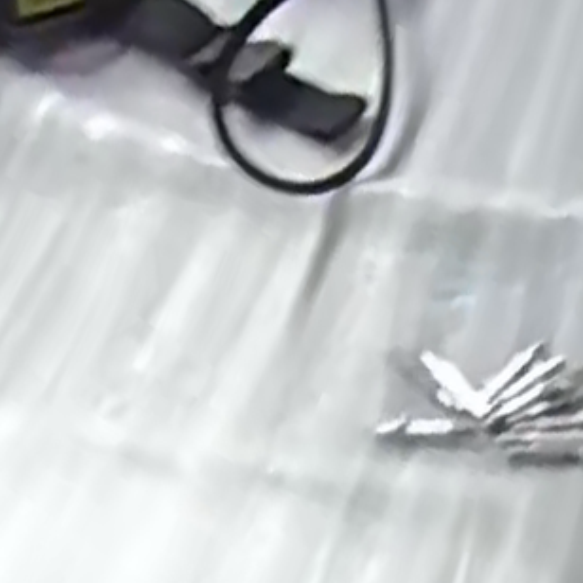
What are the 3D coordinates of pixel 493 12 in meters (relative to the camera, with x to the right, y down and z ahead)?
(0.084, -0.116, 0.556)

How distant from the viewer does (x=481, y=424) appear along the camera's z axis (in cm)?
42.2

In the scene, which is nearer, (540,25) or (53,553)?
(53,553)

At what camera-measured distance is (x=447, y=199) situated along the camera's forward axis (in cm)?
47.9

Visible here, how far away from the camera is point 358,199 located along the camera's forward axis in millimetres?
483

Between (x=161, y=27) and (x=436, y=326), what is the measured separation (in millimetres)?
183

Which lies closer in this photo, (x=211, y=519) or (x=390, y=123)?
(x=211, y=519)

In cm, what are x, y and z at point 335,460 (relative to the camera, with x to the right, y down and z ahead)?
(1.4, 5.2, 42.2)

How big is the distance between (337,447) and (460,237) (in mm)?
90

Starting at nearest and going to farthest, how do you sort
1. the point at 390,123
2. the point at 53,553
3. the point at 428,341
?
1. the point at 53,553
2. the point at 428,341
3. the point at 390,123

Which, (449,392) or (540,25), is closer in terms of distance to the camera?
(449,392)

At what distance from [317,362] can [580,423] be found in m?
0.09

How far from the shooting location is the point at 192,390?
0.44 meters

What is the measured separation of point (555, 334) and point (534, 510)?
0.209 ft

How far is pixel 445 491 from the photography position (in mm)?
412

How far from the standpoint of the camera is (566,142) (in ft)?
1.90

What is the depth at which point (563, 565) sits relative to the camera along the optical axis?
39.3cm

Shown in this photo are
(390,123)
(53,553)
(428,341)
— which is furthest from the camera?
(390,123)

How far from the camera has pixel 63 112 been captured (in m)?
0.52

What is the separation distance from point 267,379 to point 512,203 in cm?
10.7

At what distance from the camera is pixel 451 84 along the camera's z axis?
0.59 m

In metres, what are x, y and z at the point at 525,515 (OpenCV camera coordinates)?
(0.070, 0.067, 0.403)

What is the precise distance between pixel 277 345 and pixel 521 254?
88 mm
